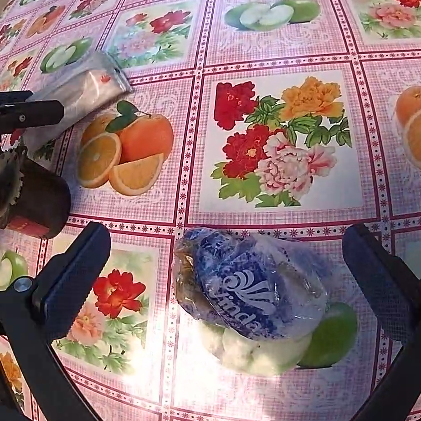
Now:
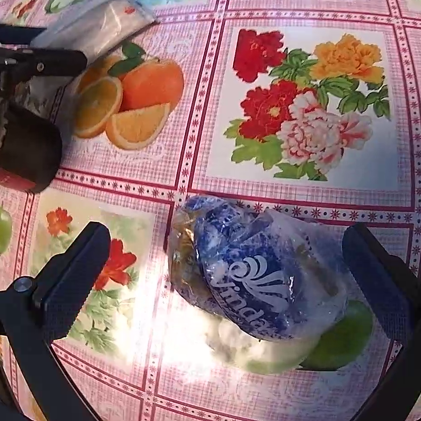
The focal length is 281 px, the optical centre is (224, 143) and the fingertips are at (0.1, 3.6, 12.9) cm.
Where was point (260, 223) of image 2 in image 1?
[245, 244]
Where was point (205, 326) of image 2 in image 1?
[210, 338]
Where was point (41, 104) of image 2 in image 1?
[47, 158]
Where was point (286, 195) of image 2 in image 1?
[267, 220]
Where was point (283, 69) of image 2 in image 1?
[256, 115]
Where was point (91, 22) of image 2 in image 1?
[75, 87]
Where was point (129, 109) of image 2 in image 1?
[128, 161]
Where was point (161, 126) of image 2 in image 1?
[157, 174]
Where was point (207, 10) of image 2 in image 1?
[188, 67]
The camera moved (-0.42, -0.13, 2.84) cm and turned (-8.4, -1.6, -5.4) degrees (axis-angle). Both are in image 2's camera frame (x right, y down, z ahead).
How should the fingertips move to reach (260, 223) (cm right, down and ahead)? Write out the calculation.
In image 1: (245, 244)
Lens distortion: too large to triangulate
Estimated depth ≈ 10.8 cm
Right of the camera = (x - centre x) × depth / focal length = (260 - 224) × 10.8 / 281 = 1.4 cm
Down from the camera = (y - centre y) × depth / focal length = (223 - 143) × 10.8 / 281 = 3.1 cm
From the fingertips = (right, down, depth) - fingertips = (1.4, 3.1, 10.8) - (0.1, 3.6, 12.9) = (1.3, -0.5, -2.1) cm
Between the fingers? yes
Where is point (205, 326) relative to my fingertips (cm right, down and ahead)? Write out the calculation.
In image 1: (210, 338)
Lens distortion: too large to triangulate
Estimated depth ≈ 11.9 cm
Right of the camera ≈ -1.0 cm
Down from the camera ≈ 9.2 cm
From the fingertips = (right, down, depth) - fingertips = (-1.0, 9.2, 11.9) - (0.1, 3.6, 12.9) = (-1.1, 5.6, -1.0) cm
Between the fingers? no
